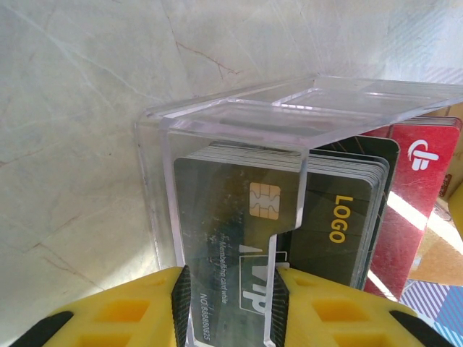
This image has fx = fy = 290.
Operator: If the black VIP card at (234, 205) were pushed straight away from the red card at (427, 144), which way would it move from the camera's view, left or right?
Robot: Left.
Operator: If the picture were reflected across its vertical centre line, is the red card at (427, 144) then to the right or left of the black VIP card at (234, 205)?
Robot: Left.
